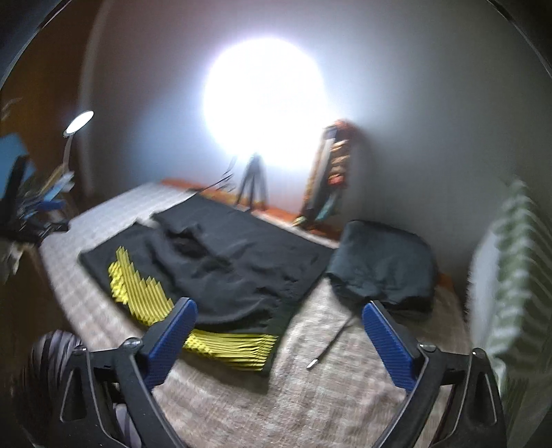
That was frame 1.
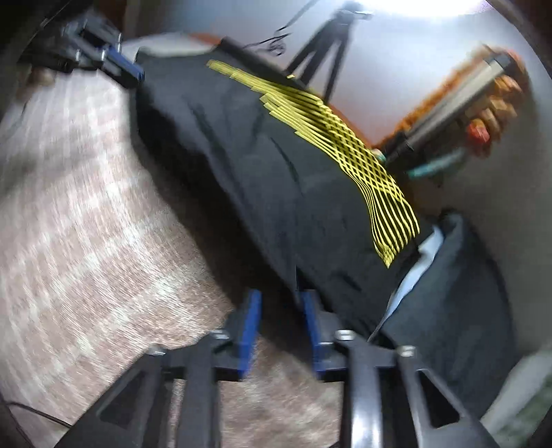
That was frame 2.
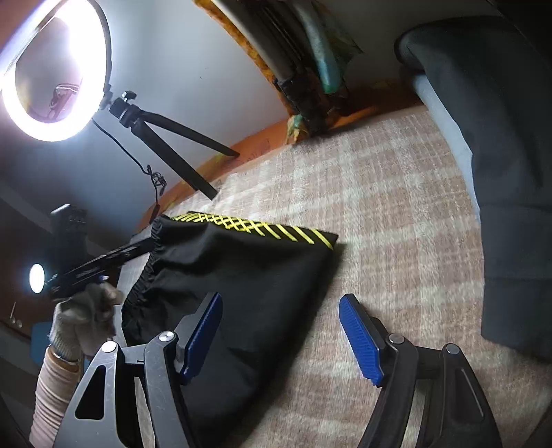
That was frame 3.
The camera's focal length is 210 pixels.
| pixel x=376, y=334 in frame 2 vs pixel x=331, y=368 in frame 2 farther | pixel x=376, y=334 in frame 2 |
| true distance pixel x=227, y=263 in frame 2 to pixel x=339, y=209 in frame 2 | 4.7 in |
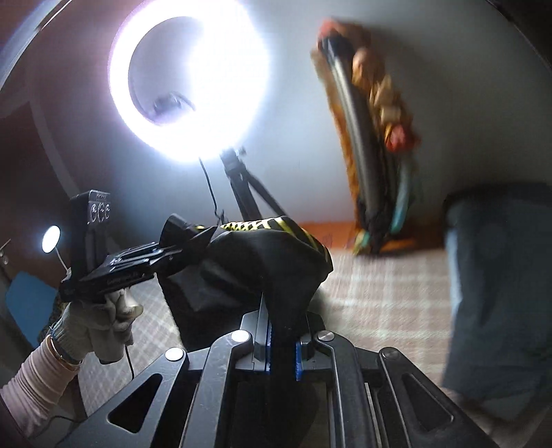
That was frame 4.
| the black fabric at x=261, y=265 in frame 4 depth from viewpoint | 4.2 in |
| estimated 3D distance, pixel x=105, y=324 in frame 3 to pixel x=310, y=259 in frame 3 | 11.7 in |
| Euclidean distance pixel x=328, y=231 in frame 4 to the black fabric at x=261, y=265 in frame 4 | 12.2 in |
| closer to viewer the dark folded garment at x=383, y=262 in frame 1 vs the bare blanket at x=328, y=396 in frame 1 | the bare blanket |
